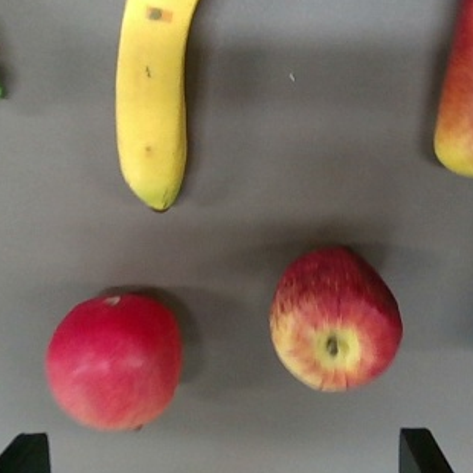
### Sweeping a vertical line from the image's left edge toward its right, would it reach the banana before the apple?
yes

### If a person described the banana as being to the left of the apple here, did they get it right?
yes

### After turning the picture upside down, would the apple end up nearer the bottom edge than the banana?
no

